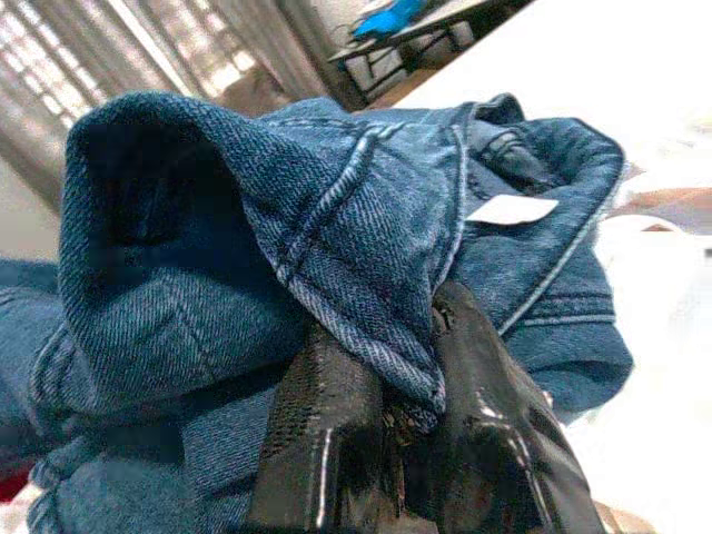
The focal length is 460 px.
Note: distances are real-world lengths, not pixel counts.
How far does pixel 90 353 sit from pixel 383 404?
0.178ft

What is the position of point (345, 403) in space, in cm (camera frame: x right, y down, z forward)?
(-0.2, 1.8, 6.0)

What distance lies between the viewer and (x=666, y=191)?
0.617 ft

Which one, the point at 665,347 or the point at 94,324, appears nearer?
the point at 94,324

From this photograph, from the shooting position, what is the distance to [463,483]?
6.2 centimetres

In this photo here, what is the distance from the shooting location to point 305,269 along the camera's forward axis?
70 mm

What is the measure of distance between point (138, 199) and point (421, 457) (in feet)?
0.219

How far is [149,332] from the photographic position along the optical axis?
0.083m

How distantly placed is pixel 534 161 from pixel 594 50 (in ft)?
1.130

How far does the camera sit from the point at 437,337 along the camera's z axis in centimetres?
7.2

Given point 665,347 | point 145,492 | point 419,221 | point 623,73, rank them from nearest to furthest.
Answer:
point 419,221 < point 145,492 < point 665,347 < point 623,73

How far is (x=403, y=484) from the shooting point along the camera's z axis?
2.82 inches

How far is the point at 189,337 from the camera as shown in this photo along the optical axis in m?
0.083

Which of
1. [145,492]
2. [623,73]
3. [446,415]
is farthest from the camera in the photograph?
[623,73]

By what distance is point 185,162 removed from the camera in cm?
7.9

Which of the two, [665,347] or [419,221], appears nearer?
[419,221]

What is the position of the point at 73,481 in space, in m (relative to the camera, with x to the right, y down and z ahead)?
(-0.090, 0.068, 0.142)

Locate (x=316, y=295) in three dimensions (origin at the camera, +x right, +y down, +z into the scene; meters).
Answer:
(-0.006, 0.004, 0.070)

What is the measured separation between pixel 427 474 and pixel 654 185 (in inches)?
7.35

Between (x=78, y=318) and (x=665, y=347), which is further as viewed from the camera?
(x=665, y=347)

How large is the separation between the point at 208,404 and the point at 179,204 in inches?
1.61

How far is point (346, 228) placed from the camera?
0.070m

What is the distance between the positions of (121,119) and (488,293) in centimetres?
8.3
